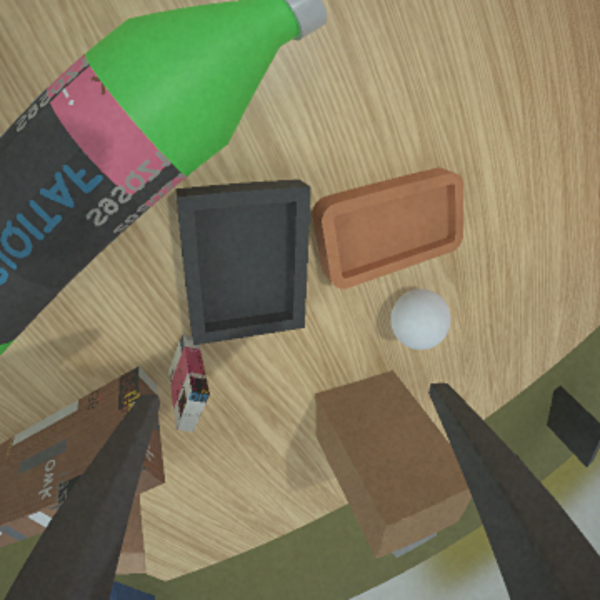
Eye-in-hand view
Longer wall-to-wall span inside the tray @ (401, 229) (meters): 0.09 m
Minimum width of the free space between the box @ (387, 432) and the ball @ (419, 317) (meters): 0.04 m
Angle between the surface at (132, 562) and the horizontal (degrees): 1 degree
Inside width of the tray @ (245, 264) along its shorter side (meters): 0.05 m
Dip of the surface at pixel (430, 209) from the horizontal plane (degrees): 0 degrees
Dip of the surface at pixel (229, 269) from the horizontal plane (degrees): 0 degrees
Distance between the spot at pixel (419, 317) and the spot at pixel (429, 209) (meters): 0.07 m
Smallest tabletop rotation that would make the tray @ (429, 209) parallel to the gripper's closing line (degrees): 10 degrees
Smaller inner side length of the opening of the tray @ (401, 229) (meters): 0.04 m
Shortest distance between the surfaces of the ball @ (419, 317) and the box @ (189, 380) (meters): 0.13 m
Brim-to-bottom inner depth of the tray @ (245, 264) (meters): 0.01 m
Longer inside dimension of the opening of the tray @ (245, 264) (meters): 0.07 m
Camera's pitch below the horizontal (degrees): 54 degrees
